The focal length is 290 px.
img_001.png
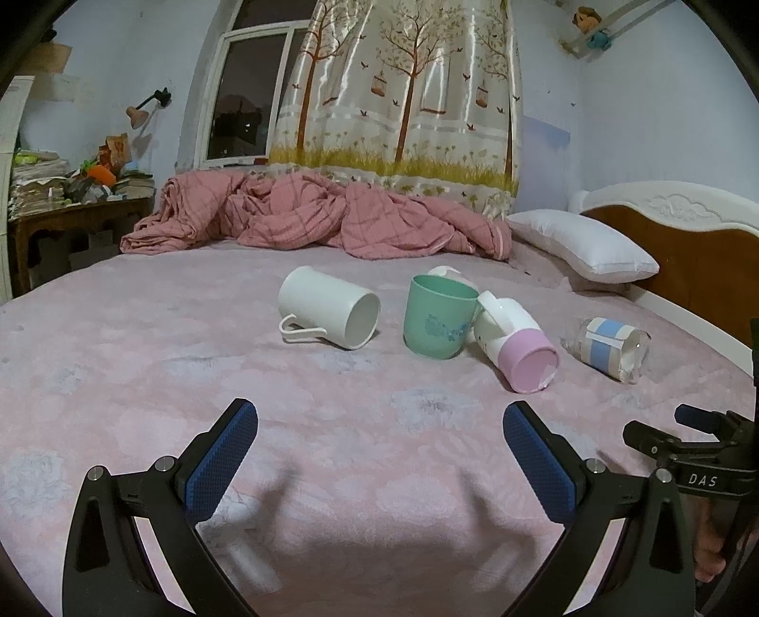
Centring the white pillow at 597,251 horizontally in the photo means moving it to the left.
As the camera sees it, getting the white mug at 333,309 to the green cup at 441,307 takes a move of 0.122m to the right, 0.003m up and 0.004m forward.
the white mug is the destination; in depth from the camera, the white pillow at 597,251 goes closer
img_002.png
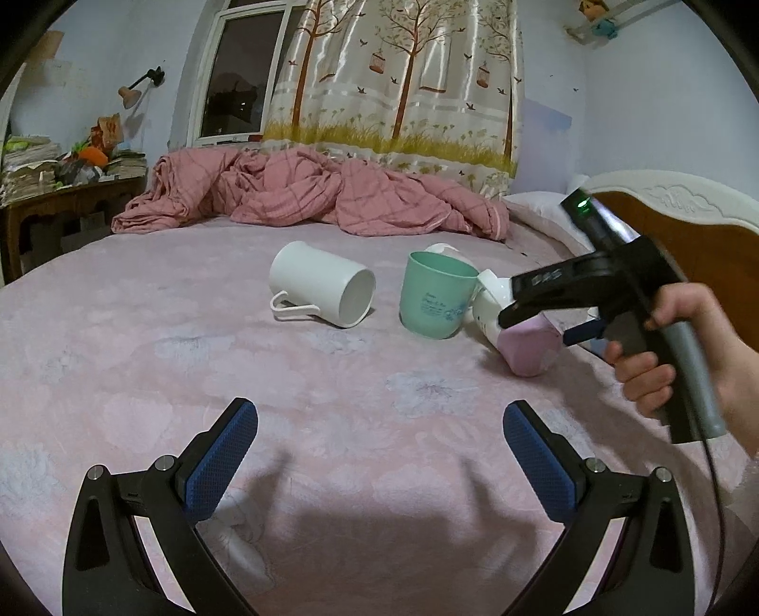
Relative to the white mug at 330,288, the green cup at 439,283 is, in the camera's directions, 0.115m to the right, 0.006m up and 0.007m forward.
